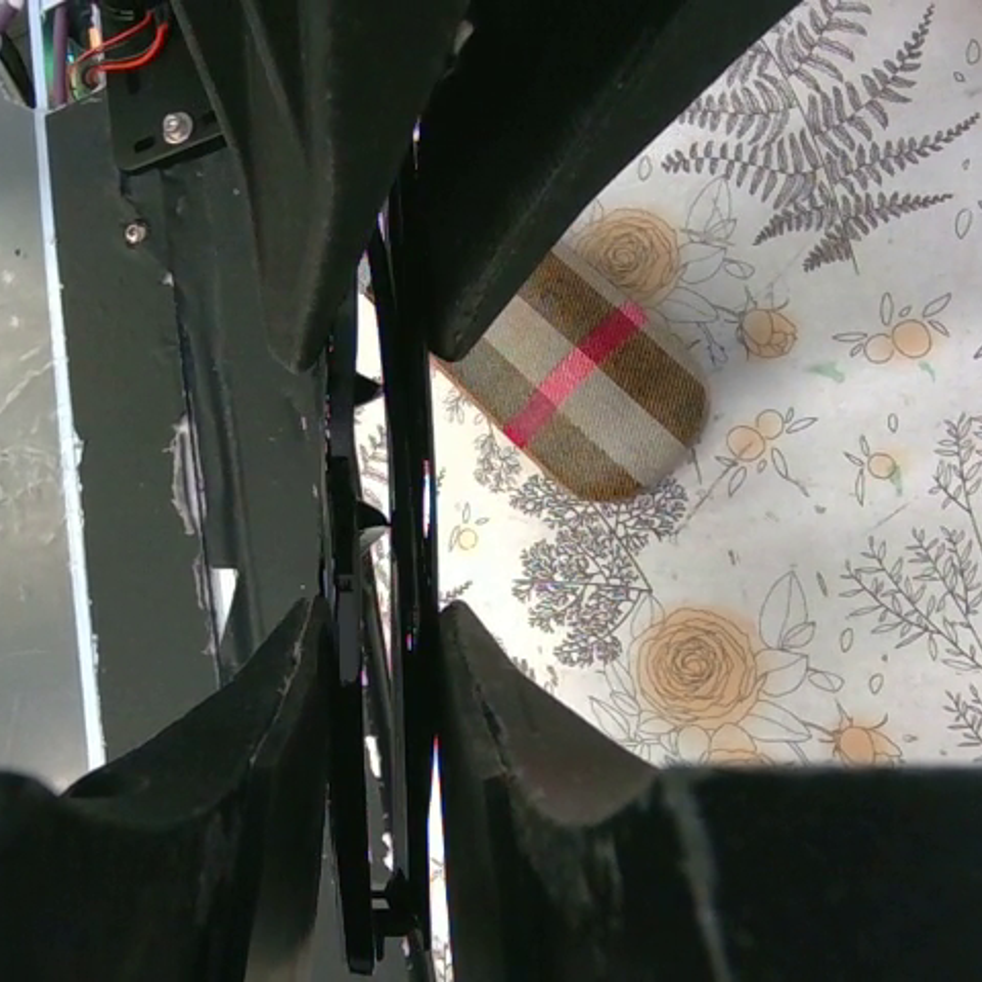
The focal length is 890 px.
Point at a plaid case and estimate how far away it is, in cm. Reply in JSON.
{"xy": [569, 377], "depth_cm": 28.6}
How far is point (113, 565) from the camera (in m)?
0.378
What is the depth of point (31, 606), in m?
0.390
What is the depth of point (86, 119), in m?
0.419
